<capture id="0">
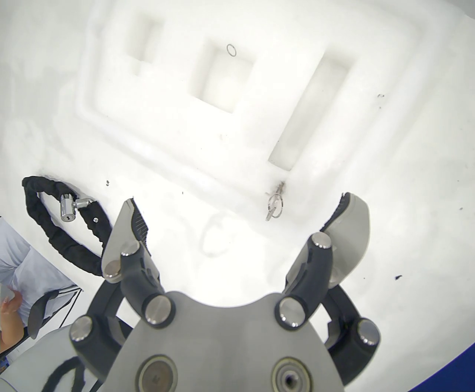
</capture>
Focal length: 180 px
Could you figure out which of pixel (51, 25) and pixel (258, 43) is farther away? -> Comparing pixel (51, 25) with pixel (258, 43), the object at greater depth is pixel (51, 25).
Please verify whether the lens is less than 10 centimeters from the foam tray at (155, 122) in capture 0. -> Nope.
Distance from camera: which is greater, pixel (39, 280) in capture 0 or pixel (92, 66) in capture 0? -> Of pixel (39, 280) in capture 0 and pixel (92, 66) in capture 0, the camera is farther from pixel (39, 280) in capture 0.
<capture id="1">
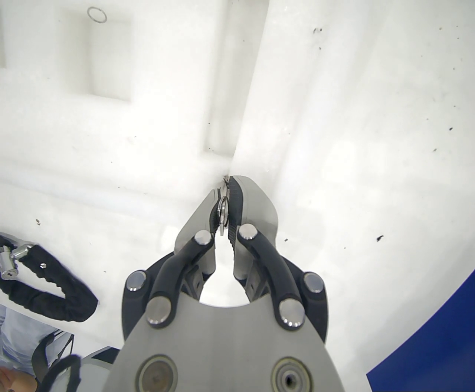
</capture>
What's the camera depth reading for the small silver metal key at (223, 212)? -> The image puts the small silver metal key at (223, 212) at a depth of 10.9 centimeters.
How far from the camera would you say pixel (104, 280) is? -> From the viewpoint of this photo, pixel (104, 280) is 24.6 centimeters away.
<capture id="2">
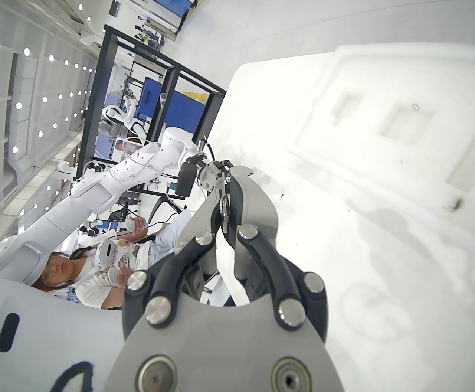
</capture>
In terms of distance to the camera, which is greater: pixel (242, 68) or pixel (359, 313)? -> Of the two, pixel (242, 68) and pixel (359, 313), the farther is pixel (242, 68).
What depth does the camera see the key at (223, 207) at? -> From where the picture was taken, the key at (223, 207) is about 11.1 centimeters away.
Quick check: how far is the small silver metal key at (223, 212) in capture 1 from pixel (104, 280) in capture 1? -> A string stretched from the small silver metal key at (223, 212) in capture 1 to pixel (104, 280) in capture 1 would measure 25.3 centimeters.
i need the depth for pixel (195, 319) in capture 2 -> The distance between the lens and pixel (195, 319) in capture 2 is 5.7 centimeters.
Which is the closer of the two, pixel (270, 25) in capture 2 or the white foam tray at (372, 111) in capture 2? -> For pixel (270, 25) in capture 2 versus the white foam tray at (372, 111) in capture 2, closer to the camera is the white foam tray at (372, 111) in capture 2.
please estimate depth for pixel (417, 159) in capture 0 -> Pixel (417, 159) in capture 0 is at a depth of 15.4 centimeters.
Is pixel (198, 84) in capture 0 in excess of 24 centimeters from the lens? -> Nope.
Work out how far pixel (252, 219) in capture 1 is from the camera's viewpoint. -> The depth of pixel (252, 219) in capture 1 is 9.3 centimeters.
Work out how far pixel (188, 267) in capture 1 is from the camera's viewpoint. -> The image puts pixel (188, 267) in capture 1 at a depth of 7.3 centimeters.
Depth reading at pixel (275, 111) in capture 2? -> Relative to the camera, pixel (275, 111) in capture 2 sits at a depth of 45.6 centimeters.
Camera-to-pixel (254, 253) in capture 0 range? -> The z-distance from the camera to pixel (254, 253) in capture 0 is 23.1 centimeters.
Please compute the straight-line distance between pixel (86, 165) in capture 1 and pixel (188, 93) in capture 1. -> A string stretched from pixel (86, 165) in capture 1 to pixel (188, 93) in capture 1 would measure 9.8 centimeters.
